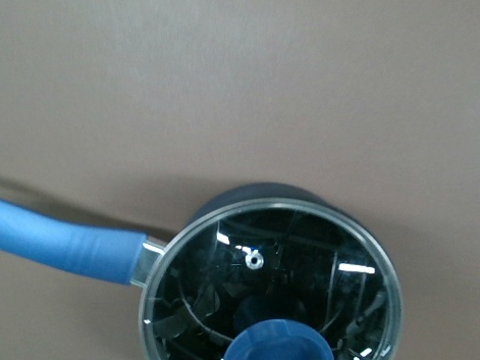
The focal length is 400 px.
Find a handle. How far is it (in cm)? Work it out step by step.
Pixel: (103, 254)
Endpoints: (15, 254), (27, 210)
Size in the image = √((27 - 15)² + (254 - 210)²) = 46 px
Real size ≈ 2.8 cm
Depth = focal length × real size / size in the image = 400 × 2.8 / 46 = 24.3 cm
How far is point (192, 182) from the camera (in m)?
0.319
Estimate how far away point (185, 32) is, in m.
0.288
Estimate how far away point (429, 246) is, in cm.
33.9
